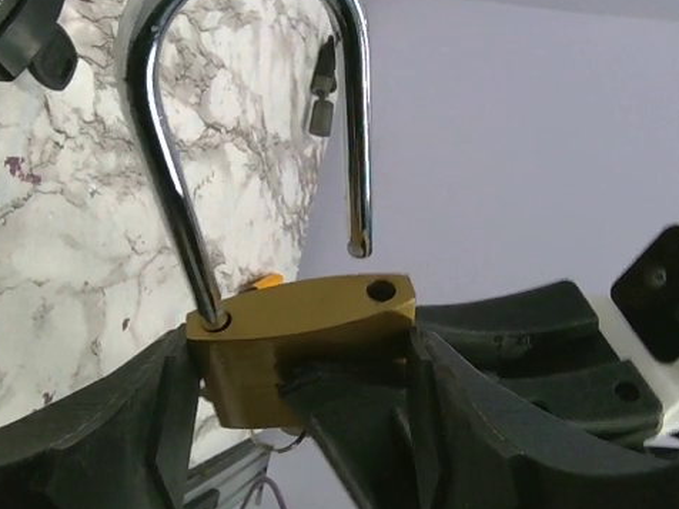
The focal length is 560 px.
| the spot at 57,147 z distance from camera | 11.1 in |
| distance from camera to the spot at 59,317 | 12.1 in |
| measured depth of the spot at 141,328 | 15.8 in |
